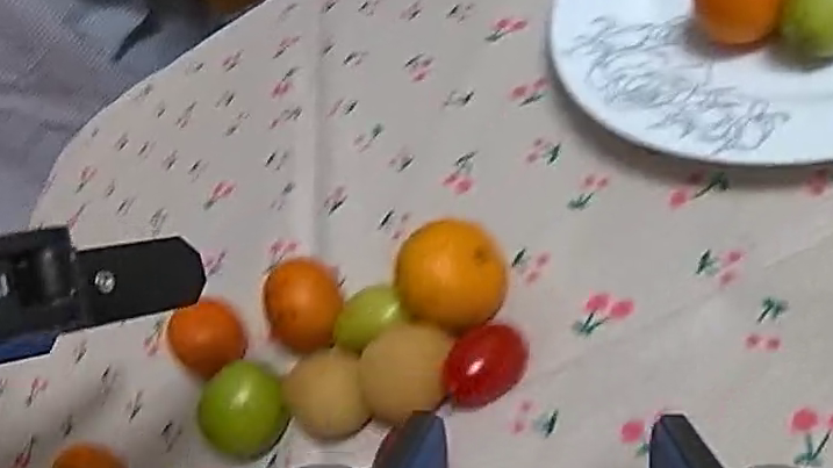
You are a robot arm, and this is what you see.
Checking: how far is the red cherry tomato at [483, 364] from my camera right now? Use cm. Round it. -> About 23 cm.
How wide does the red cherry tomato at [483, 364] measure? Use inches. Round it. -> About 1 in.
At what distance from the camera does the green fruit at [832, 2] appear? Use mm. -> About 243 mm.
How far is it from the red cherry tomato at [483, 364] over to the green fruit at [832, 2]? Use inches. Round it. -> About 6 in.
